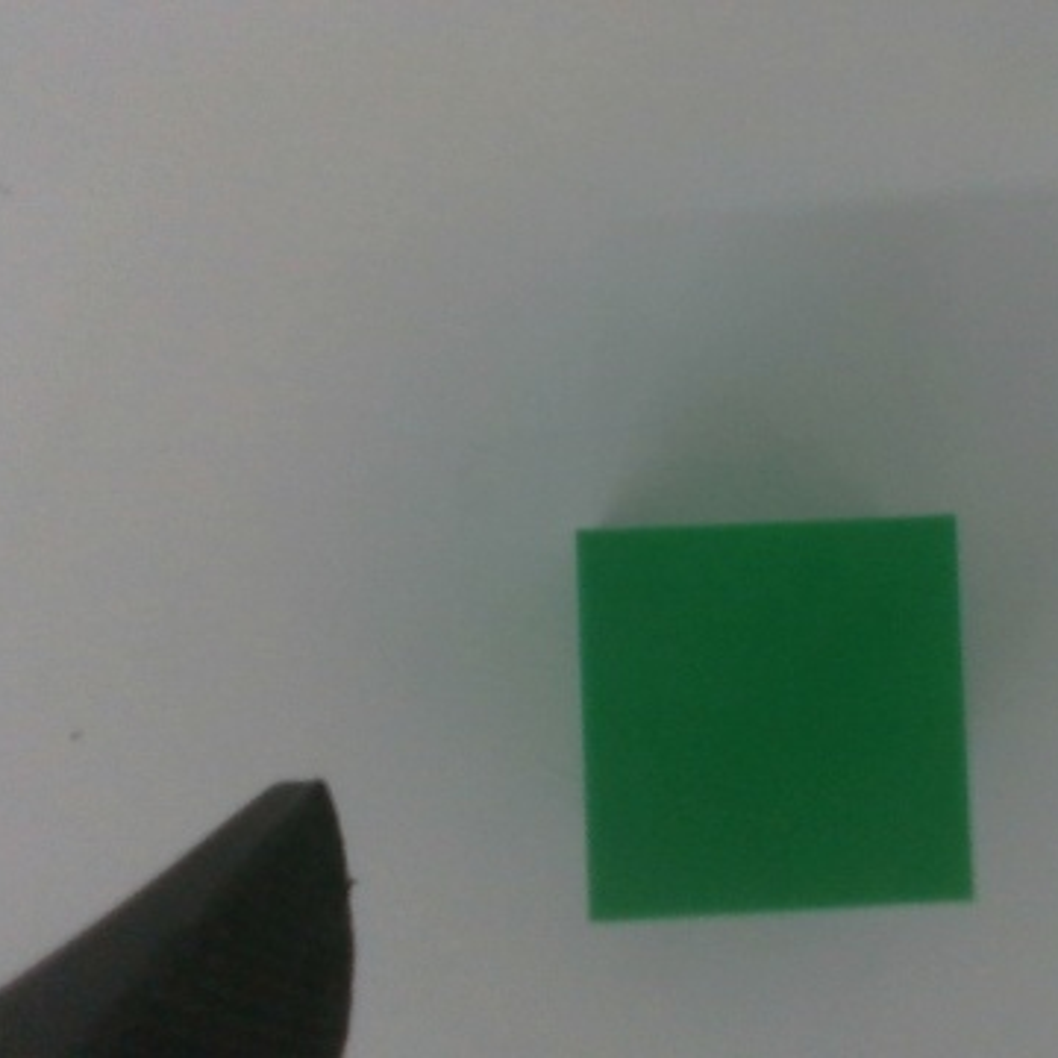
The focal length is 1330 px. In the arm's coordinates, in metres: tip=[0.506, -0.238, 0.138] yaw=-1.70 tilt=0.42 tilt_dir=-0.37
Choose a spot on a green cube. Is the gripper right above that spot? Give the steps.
Green cube: pixel (771, 674)
Spot straight below the gripper: (717, 793)
Gap right in the picture ≈ 0.008 m
Gap up in the picture ≈ 0.014 m
Picture right, in the arm's axes = (cos(yaw), sin(yaw)) = (cos(-1.70), sin(-1.70)) = (-0.129, -0.992)
Picture up, in the arm's axes = (-sin(yaw), cos(yaw)) = (0.992, -0.129)
Move = gap right * picture right + gap up * picture up = 0.008 * (-0.129, -0.992) + 0.014 * (0.992, -0.129) = (0.013, -0.010) m
New position = tip + move = (0.506, -0.238) + (0.013, -0.010) = (0.519, -0.248) m
Length of the move = sqrt(0.013^2 + (-0.010)^2) = 0.016 m
Lined up (within 0.02 m)? 0.016 < 0.02, so yes
